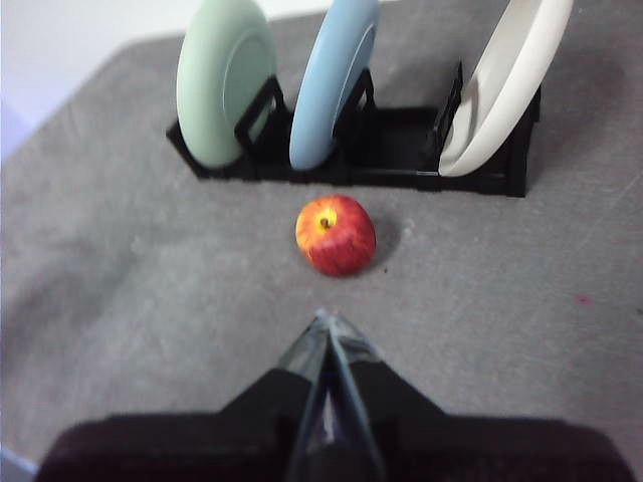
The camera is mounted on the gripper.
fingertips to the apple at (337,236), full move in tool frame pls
7 millimetres to the right, 65 millimetres down, 246 millimetres forward.
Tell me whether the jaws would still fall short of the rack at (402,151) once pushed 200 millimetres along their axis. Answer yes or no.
Yes.
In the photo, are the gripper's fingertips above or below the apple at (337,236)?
Below.
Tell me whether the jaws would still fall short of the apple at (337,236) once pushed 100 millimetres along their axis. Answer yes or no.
Yes.
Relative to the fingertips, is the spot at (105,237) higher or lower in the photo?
Higher.
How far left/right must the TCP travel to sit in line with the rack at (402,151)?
82 millimetres to the right.
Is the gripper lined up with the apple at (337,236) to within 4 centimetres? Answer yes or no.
No.
